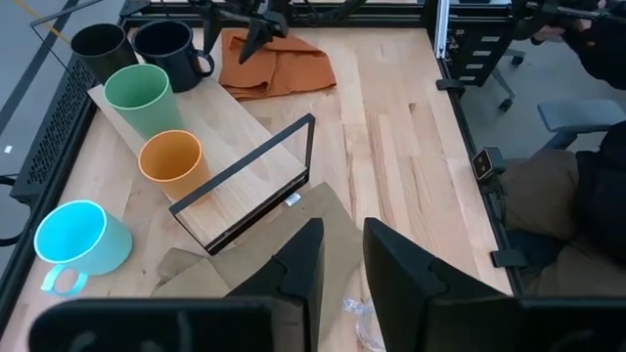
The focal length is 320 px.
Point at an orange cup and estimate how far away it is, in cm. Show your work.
Position in the image: (172, 164)
Edge pixels: (150, 179), (201, 143)
Span in pixels = √((201 − 150)² + (179 − 143)²) = 62 px
Physical span ≈ 8.0 cm
Depth = focal length × physical span / span in pixels = 320 × 8.0 / 62 = 41.3 cm
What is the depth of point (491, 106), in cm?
186.3
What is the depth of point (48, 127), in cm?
63.1
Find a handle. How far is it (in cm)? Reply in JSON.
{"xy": [53, 274], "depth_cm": 38.9}
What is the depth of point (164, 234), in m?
0.505
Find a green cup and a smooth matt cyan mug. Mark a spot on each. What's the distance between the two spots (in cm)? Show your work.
Green cup: pixel (138, 88), depth ≈ 47.0 cm
Smooth matt cyan mug: pixel (83, 240), depth ≈ 45.1 cm
Offset in the image plane ≈ 23.4 cm
Depth offset = 47.0 − 45.1 = 1.9 cm
Straight-line distance = √(offset in the image plane² + depth offset²) = √(23.4² + 1.9²) = 23.5 cm
